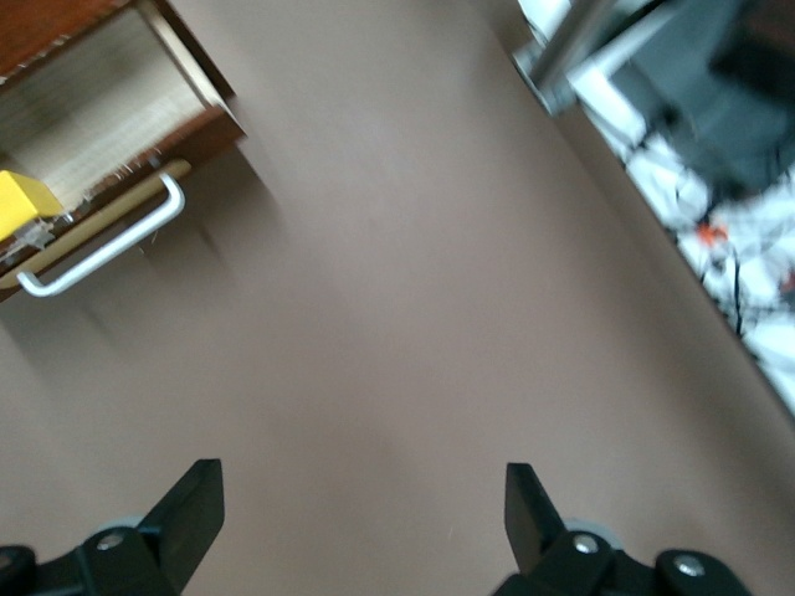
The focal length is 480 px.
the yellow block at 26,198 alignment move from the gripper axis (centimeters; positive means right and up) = -29.1, 11.6
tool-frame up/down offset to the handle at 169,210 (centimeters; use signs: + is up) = 11.0
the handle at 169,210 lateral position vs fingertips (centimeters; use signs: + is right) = -20.7
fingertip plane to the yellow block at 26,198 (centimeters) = 24.1
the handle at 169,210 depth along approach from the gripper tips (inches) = 12.2
